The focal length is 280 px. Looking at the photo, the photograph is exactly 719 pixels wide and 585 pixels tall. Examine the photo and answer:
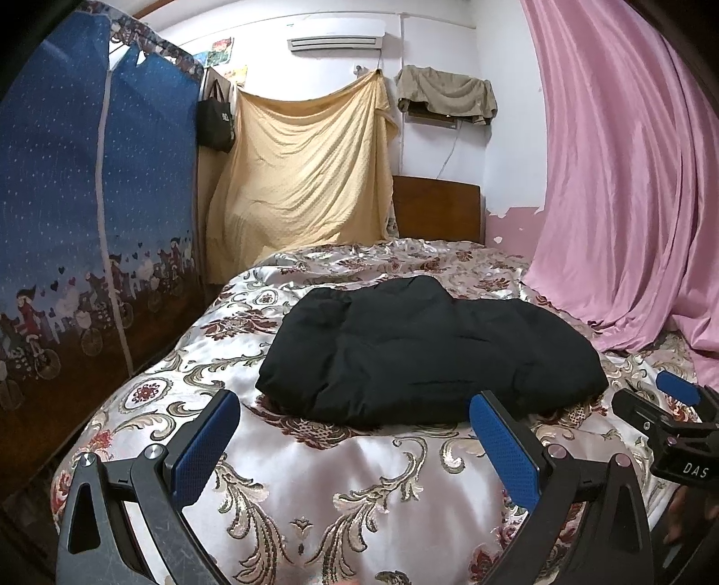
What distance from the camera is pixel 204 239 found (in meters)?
1.425

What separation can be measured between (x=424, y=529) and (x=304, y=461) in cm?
10.2

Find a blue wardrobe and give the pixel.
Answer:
[90, 203]

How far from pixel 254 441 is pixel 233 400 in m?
0.117

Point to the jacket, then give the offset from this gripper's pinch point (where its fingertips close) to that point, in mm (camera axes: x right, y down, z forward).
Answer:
(427, 356), offset (82, 14, 185)

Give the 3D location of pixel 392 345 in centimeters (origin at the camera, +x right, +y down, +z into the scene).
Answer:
(4.4, 3.9, 34.1)

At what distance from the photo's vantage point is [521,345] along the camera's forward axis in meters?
0.343

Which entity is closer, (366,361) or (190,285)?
(366,361)

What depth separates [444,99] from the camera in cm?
156.2

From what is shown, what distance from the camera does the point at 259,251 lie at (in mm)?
1422

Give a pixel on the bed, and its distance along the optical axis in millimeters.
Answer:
(360, 495), 166 millimeters

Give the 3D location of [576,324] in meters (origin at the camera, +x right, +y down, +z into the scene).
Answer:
(0.635, 0.028, 0.619)

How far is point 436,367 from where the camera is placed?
12.01 inches

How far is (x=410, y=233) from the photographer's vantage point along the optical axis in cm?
194.9

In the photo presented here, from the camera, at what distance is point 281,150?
1553 mm

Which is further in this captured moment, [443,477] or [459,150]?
[459,150]

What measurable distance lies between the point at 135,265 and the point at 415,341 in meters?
0.997

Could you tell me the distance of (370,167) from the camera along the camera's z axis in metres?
1.701

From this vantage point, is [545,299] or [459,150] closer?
[545,299]

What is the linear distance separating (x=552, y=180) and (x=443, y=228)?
1.065 m
